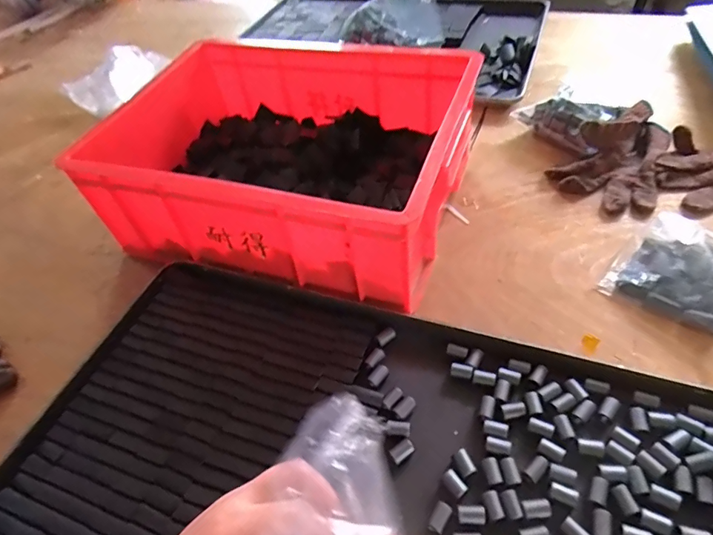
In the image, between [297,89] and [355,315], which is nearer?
[355,315]

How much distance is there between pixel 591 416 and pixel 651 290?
0.517 ft

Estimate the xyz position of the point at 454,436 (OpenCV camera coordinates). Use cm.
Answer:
(8.6, 14.8, 41.4)

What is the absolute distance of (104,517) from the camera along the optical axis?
385 millimetres

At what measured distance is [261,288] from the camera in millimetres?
530

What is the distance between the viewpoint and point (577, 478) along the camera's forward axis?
370mm

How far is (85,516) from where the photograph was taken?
0.388 m

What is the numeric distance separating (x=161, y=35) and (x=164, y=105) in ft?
2.131

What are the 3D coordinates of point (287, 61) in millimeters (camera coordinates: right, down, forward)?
(-95, -281, 644)

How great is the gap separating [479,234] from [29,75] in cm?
106.0

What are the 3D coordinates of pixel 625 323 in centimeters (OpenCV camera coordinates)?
(26.8, 5.6, 47.1)

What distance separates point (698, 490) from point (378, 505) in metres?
0.281

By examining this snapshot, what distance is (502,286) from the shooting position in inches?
20.25

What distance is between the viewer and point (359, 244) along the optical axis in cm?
43.6

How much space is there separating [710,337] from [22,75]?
1328 mm

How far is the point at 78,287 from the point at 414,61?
51.9cm

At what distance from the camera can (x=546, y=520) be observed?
0.353 m

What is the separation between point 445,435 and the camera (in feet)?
1.363

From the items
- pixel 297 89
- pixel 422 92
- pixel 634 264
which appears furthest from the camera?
pixel 297 89

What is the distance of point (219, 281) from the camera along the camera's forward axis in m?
0.541

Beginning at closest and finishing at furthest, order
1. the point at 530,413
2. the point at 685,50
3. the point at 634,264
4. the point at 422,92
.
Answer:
the point at 530,413, the point at 634,264, the point at 422,92, the point at 685,50

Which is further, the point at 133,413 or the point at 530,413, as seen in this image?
the point at 133,413

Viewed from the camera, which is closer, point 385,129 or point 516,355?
point 516,355
